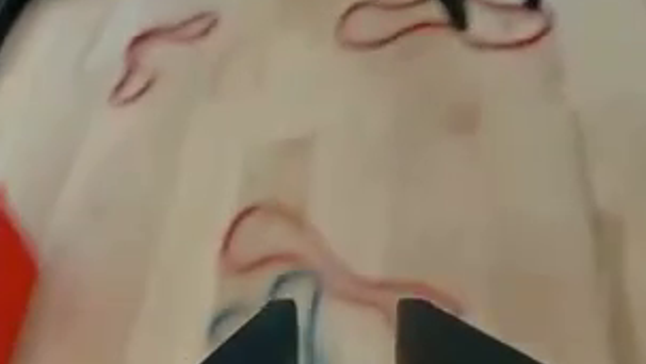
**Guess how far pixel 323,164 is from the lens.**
15.7 in, roughly.

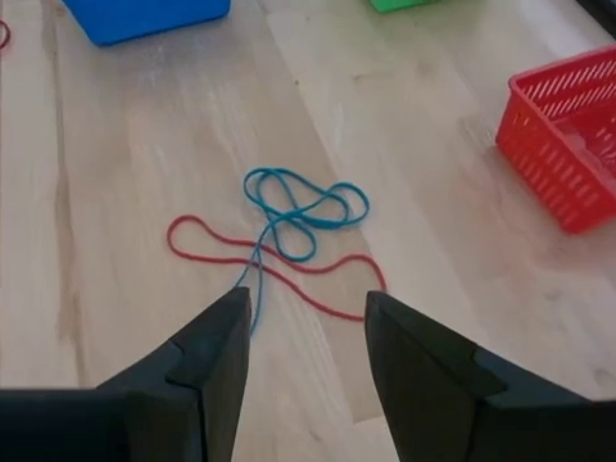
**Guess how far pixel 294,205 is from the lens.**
11.4 in, roughly.

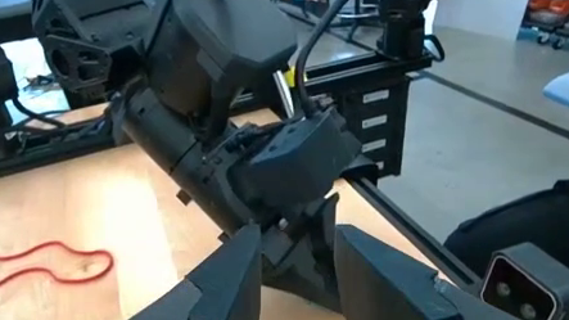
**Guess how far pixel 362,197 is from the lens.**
15.6 in, roughly.

